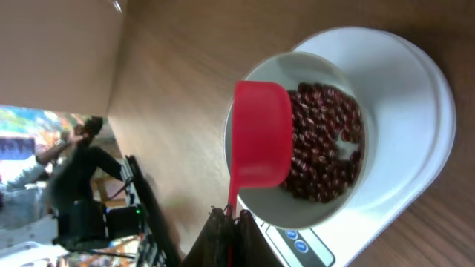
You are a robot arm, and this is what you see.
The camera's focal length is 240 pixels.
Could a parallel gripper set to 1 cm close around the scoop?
no
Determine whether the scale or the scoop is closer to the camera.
the scoop
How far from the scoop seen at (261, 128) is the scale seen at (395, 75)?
11.3 cm
